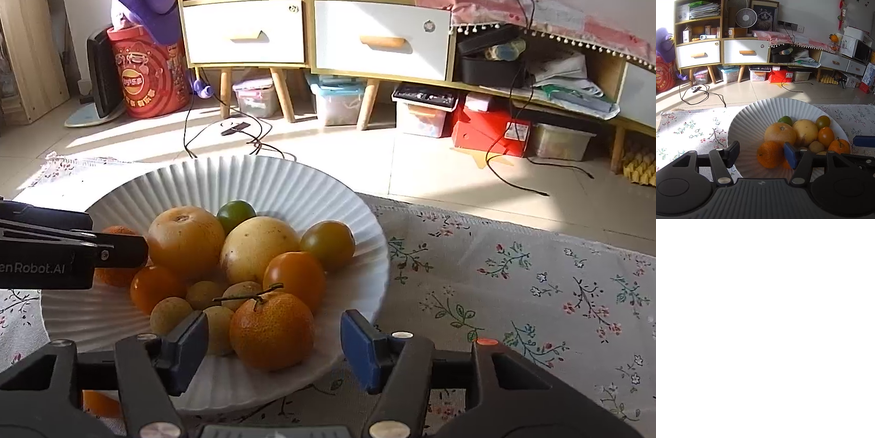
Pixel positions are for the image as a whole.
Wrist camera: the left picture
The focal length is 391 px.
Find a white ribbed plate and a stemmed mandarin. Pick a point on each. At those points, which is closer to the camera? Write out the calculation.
White ribbed plate: at (277, 175), depth ≈ 28.8 cm
Stemmed mandarin: at (272, 331), depth ≈ 15.6 cm
Depths: 15.6 < 28.8
Answer: stemmed mandarin
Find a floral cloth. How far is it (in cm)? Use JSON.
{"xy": [538, 292], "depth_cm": 22.3}
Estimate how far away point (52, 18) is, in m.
1.44
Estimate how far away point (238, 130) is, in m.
1.15
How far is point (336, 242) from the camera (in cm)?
20.9
